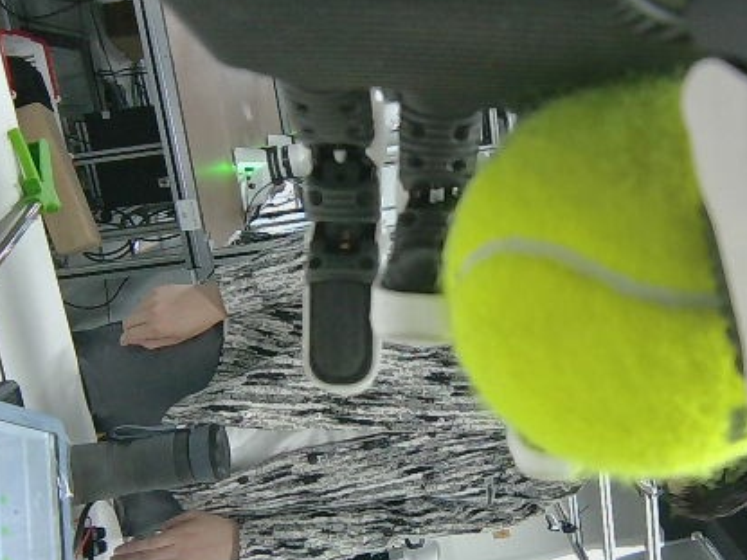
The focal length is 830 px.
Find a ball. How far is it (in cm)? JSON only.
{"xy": [602, 283], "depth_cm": 9.8}
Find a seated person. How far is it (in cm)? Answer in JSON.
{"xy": [234, 427], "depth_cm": 103.5}
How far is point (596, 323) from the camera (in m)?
0.101
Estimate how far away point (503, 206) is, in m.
0.103
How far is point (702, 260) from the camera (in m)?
0.095
